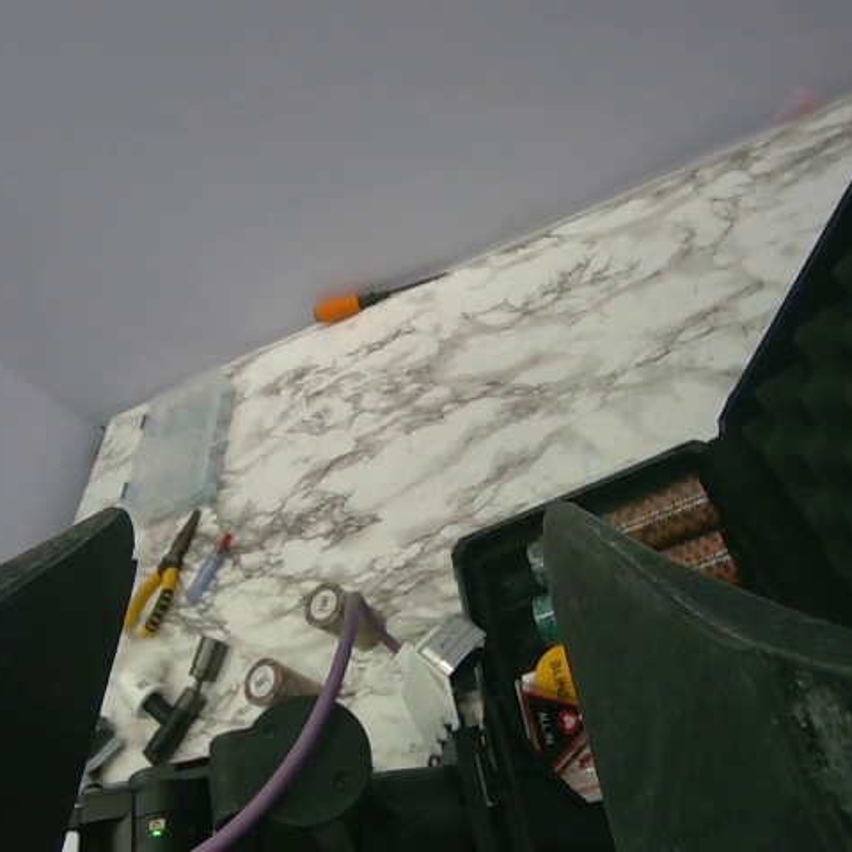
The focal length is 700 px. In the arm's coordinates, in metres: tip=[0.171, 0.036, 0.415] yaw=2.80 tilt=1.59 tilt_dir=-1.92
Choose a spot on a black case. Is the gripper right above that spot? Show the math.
Black case: pixel (810, 471)
Going straight down, the gripper lands at: (730, 842)
Gap right in the picture ≈ 0.120 m
Gap up in the picture ≈ 0.171 m
Picture right, in the arm's axes = (cos(yaw), sin(yaw)) = (cos(2.80), sin(2.80)) = (-0.942, 0.335)
Picture up, in the arm's axes = (-sin(yaw), cos(yaw)) = (-0.335, -0.942)
Move = gap right * picture right + gap up * picture up = 0.120 * (-0.942, 0.335) + 0.171 * (-0.335, -0.942) = (-0.170, -0.121) m
Target = tip + move = (0.171, 0.036) + (-0.170, -0.121) = (0.001, -0.085) m
Length of the move = sqrt((-0.170)^2 + (-0.121)^2) = 0.209 m
Lined up (within 0.02 m)? 0.209 >= 0.02, so no
